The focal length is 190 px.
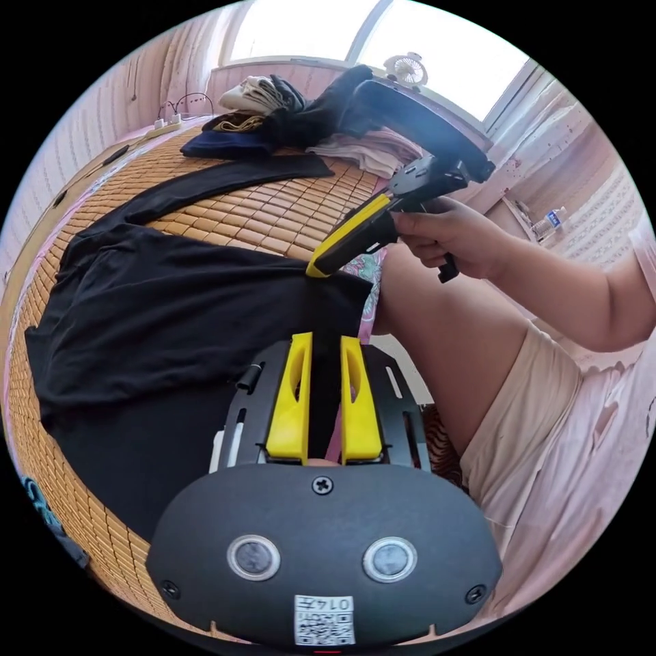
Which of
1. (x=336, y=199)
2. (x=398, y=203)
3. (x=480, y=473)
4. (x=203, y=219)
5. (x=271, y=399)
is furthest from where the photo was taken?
(x=336, y=199)

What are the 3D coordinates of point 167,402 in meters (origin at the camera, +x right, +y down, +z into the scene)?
(-0.179, 0.074, 0.157)

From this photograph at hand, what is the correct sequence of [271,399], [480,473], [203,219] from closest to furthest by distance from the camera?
[271,399], [480,473], [203,219]

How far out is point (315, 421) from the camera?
0.668ft

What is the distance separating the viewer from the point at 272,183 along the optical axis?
323 mm

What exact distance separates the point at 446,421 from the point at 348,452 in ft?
0.97

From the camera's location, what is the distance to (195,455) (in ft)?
0.49

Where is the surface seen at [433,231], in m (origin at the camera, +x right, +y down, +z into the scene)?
(0.091, -0.091, 0.144)

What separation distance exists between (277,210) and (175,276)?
0.668 ft

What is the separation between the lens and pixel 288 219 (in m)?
0.29

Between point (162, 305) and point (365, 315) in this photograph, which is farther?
point (365, 315)

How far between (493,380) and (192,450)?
0.36 meters

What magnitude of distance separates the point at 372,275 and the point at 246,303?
0.21 m

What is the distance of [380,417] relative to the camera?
7.2 cm

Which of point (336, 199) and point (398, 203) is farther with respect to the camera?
point (336, 199)

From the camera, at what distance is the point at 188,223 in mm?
241

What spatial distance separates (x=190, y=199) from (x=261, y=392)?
401 mm

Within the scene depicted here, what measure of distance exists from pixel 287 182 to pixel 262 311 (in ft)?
1.06

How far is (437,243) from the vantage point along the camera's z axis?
0.17 meters

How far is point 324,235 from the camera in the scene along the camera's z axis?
299 mm

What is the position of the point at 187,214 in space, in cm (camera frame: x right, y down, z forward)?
(-25.9, -21.5, 24.7)

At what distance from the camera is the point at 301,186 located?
33.8cm
